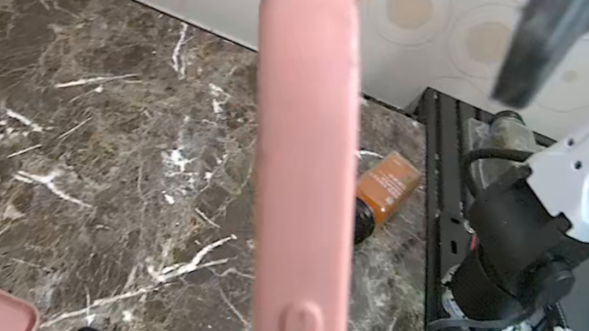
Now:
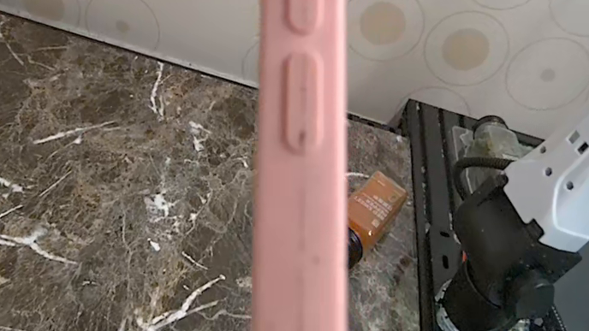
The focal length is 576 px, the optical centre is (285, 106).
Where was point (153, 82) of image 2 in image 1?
[176, 41]
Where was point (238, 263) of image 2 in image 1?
[249, 224]
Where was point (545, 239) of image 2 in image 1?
[572, 231]
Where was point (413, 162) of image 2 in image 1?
[427, 149]
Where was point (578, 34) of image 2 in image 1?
out of view
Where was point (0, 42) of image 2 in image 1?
out of view
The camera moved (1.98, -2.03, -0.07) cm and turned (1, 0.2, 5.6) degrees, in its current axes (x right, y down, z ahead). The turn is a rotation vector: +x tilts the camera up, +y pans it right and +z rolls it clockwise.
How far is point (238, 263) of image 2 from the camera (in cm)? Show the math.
Match in image 1: (249, 224)
Lens distortion: small, but non-square pixels can throw off triangulation
Estimated depth ≈ 53.0 cm
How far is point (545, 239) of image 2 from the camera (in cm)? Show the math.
Match in image 1: (572, 231)
Lens distortion: small, but non-square pixels can throw off triangulation
Estimated depth ≈ 41.8 cm
